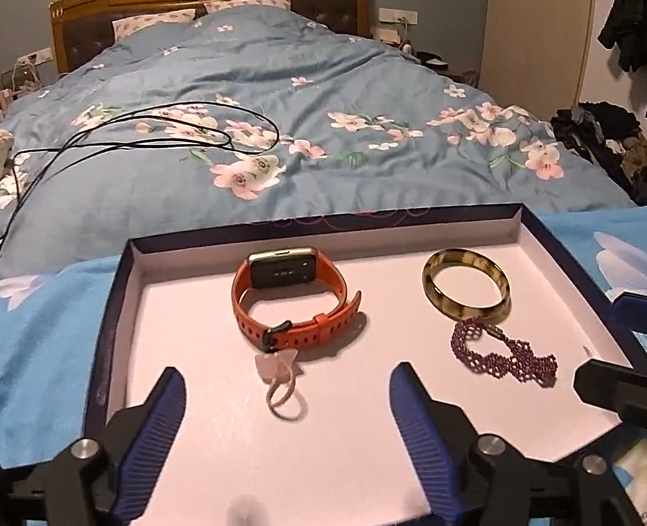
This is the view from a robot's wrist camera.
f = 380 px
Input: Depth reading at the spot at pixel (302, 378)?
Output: 19.1 cm.
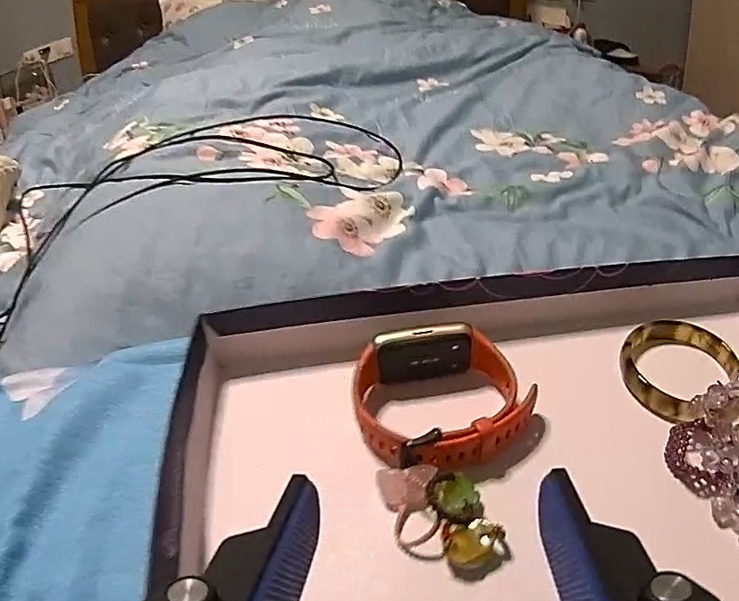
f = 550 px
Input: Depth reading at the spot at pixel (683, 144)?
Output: 71.0 cm.
